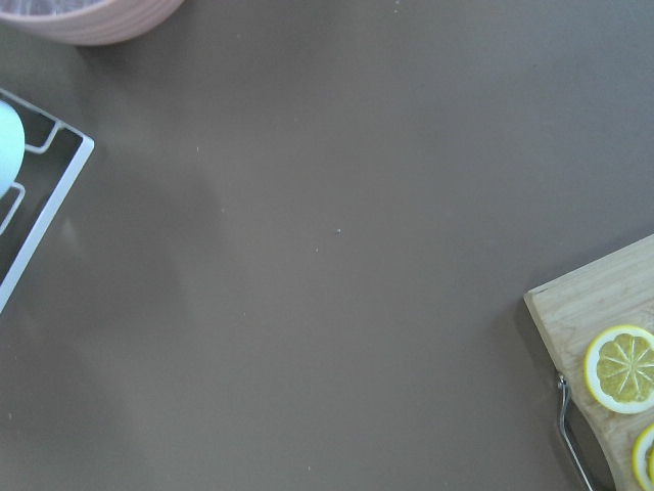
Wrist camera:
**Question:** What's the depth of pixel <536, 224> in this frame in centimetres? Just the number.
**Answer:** 35.2

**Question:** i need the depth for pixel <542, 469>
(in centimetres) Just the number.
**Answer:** 33.6

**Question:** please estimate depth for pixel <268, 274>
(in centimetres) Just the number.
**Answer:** 35.5

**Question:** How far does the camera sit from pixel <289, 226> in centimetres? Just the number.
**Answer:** 35.8

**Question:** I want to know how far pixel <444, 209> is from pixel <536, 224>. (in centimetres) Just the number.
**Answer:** 6.9

